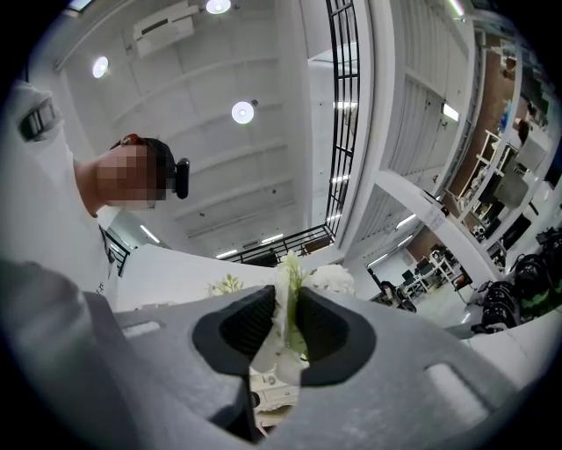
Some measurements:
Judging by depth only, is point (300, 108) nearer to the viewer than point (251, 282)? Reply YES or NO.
NO
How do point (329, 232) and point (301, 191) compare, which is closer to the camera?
point (329, 232)
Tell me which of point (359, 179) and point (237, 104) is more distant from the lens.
point (237, 104)
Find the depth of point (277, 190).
6.01m
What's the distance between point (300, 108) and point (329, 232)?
3.84m
